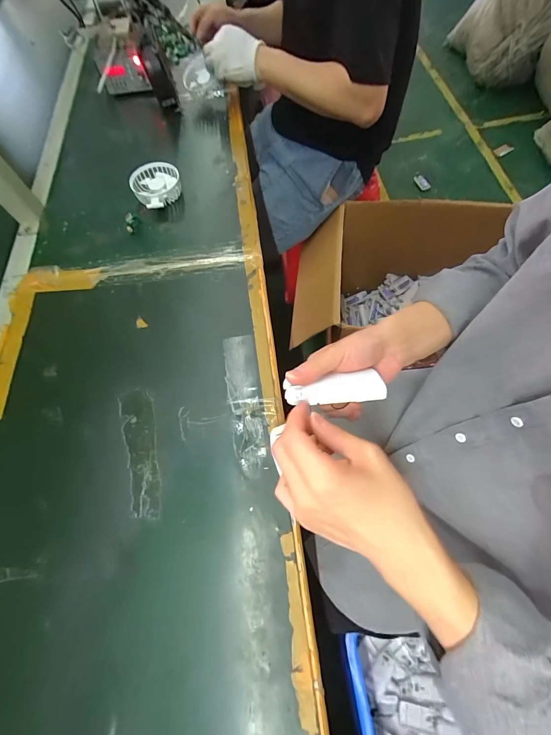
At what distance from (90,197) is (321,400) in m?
0.588

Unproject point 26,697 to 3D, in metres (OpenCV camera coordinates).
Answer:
(-0.238, 0.315, 0.302)

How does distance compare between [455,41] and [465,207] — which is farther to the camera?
[455,41]

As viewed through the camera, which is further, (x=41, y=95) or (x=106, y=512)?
(x=41, y=95)

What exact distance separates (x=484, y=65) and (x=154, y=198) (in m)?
2.261

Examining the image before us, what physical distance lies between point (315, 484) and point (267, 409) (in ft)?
0.662

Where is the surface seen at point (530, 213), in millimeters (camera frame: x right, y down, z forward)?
(257, -155, 306)

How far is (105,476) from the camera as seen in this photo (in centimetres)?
38.4

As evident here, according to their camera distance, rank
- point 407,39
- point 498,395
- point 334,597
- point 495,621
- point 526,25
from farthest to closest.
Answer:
point 526,25, point 407,39, point 334,597, point 498,395, point 495,621

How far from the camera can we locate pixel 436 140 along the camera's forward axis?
5.353 feet

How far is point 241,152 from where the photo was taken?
637mm

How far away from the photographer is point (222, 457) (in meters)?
0.391

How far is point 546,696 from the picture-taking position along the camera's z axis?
0.194 metres

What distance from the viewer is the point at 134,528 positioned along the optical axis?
362 mm

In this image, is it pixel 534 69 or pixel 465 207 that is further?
pixel 534 69

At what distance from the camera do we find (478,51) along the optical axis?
5.417ft

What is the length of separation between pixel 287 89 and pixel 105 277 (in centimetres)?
48.0

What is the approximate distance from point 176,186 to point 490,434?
2.007 feet

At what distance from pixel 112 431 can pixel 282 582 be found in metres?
0.275

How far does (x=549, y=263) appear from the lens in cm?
24.4

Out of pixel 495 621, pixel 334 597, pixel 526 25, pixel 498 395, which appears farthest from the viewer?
pixel 526 25

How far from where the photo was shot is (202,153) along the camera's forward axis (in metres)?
0.597

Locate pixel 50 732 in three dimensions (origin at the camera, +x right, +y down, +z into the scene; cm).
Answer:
(-20.8, 33.8, 29.4)
